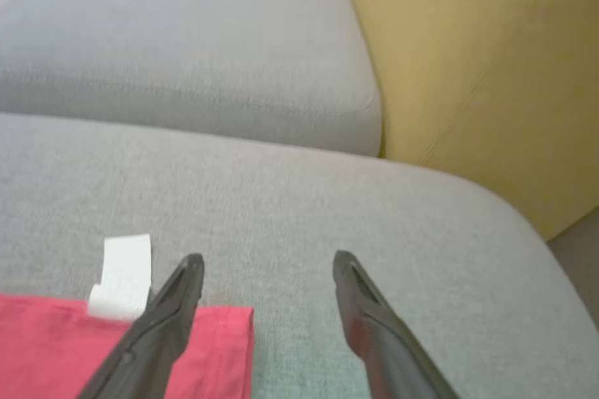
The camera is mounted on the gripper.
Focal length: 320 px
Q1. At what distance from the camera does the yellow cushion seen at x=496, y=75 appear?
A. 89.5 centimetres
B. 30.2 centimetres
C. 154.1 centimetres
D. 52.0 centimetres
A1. B

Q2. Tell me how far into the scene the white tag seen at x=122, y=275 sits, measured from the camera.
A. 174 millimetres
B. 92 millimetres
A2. A

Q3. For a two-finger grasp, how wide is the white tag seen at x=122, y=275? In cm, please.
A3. 2.8 centimetres

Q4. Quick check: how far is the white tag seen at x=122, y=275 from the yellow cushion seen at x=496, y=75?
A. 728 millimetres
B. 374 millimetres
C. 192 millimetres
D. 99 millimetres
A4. B

